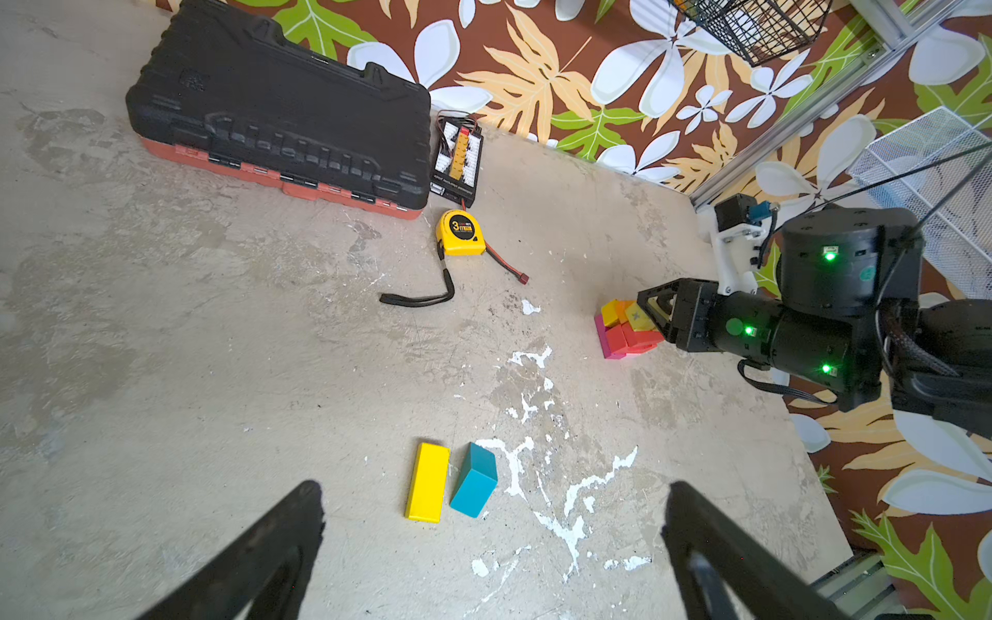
Operator: how much distance between gripper fingers and the yellow wood brick near <427, 483>
Options: 526 mm | 241 mm | 2515 mm | 1151 mm
Robot: 241 mm
Operator: Please estimate how far the multicoloured wood block tower near <625, 332> lies ahead of the gripper tips along its pointing axis.
Options: 208 mm | 335 mm | 130 mm | 81 mm
Robot: 335 mm
Operator: Give the lateral move that would center the gripper on the multicoloured wood block tower near <625, 332>.
Options: left by 180 mm | right by 180 mm
Robot: right by 180 mm
Operator: Give the depth of the teal wood block near <476, 481> relative to the camera.
Options: 318 mm | 193 mm
Robot: 318 mm
Operator: How far laterally do the gripper fingers have to travel to be aligned with the teal wood block near <476, 481> (mm)?
Robot: Left by 14 mm
